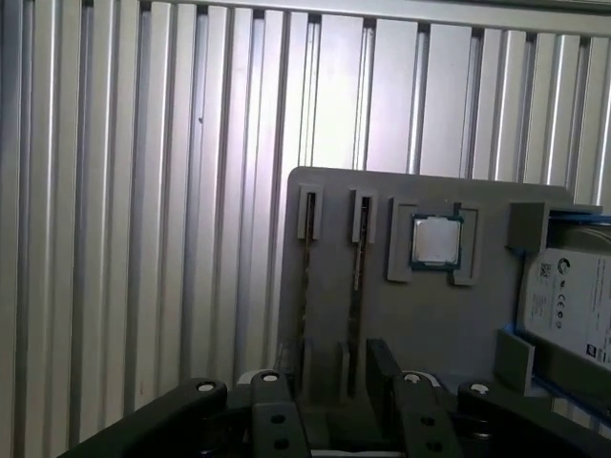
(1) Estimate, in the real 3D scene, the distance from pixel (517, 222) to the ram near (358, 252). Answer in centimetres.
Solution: 11.2 centimeters
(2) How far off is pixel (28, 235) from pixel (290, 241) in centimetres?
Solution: 19.0 centimeters
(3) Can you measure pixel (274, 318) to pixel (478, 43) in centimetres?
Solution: 24.8 centimeters
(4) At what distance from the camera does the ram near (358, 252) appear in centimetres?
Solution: 25.8 centimeters
